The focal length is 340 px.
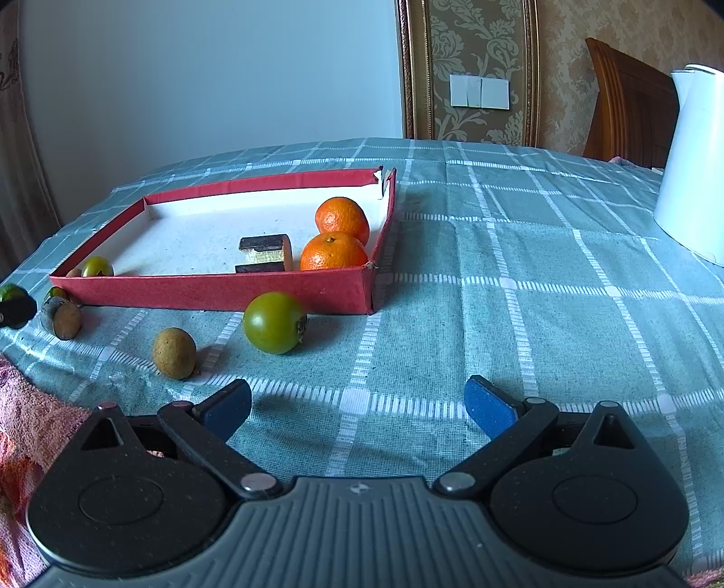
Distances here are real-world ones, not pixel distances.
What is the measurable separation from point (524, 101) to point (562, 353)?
0.893 m

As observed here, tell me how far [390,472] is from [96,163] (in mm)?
1207

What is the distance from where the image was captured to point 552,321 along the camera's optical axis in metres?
0.188

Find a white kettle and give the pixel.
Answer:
(693,181)

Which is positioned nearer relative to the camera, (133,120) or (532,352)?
(532,352)

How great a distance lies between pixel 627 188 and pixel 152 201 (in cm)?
71.0

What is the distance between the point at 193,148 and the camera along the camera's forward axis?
82.3 centimetres

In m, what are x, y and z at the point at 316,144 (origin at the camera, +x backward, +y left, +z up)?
(-0.609, 0.082, 0.308)

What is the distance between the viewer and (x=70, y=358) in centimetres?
18.8

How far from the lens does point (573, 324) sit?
185 millimetres

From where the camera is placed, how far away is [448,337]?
0.186m

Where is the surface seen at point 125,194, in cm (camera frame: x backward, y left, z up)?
(-54.7, 47.8, 22.1)

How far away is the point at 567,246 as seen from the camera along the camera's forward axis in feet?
0.852

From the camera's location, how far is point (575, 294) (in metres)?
0.207

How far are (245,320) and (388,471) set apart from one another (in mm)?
107

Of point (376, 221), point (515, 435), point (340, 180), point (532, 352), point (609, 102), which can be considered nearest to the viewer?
point (515, 435)

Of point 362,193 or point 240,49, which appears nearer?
point 362,193

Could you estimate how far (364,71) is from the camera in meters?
0.740
